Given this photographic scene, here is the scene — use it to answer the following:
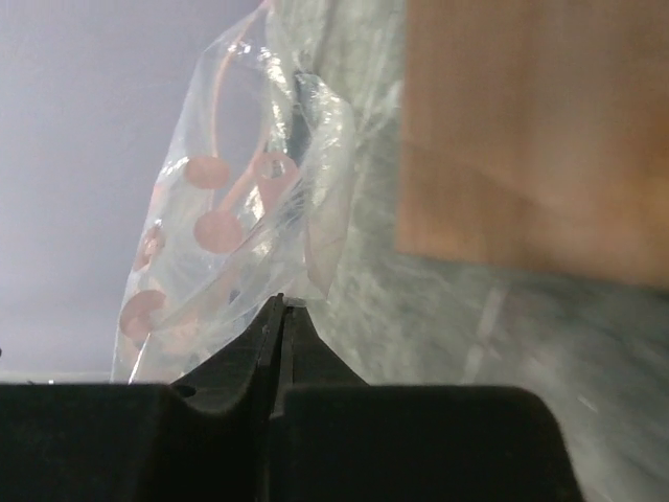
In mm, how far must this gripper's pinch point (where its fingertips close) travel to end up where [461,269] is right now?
71

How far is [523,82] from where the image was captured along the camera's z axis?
0.428 feet

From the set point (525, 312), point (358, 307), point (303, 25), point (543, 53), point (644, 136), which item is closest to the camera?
point (644, 136)

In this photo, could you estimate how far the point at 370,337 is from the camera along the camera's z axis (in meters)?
0.26

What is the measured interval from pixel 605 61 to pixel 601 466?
0.10 m

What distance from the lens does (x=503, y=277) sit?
155 mm

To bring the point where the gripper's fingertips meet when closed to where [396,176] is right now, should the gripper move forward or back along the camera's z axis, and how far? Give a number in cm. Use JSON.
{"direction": "forward", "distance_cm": 8.1}

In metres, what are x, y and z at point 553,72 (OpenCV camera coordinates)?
(0.056, -0.046, 0.120)

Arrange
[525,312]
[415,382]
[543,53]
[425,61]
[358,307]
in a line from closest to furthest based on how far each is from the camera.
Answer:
[543,53], [525,312], [425,61], [415,382], [358,307]

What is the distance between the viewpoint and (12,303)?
67.0cm

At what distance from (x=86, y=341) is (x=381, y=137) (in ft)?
2.27

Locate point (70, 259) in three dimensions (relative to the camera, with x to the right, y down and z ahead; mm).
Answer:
(-407, 14, 669)

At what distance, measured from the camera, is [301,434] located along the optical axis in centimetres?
3.1

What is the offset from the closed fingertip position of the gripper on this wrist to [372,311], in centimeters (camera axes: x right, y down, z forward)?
(3.6, 1.5, 10.3)

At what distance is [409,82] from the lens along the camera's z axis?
193mm

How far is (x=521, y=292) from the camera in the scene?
147 millimetres

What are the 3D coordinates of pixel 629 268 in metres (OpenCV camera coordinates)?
(0.063, 0.004, 0.100)

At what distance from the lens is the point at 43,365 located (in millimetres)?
732

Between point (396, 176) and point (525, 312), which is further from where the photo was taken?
point (396, 176)

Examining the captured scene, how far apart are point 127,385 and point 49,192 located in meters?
0.71

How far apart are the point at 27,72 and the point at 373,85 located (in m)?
0.53

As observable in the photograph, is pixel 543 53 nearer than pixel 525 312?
Yes

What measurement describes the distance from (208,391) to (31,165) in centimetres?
67.6

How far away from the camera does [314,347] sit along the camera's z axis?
98 millimetres

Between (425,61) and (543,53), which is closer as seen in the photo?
(543,53)

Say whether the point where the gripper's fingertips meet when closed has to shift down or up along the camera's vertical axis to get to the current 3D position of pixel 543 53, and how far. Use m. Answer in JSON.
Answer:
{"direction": "up", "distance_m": 0.071}

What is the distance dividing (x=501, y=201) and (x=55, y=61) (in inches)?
24.67
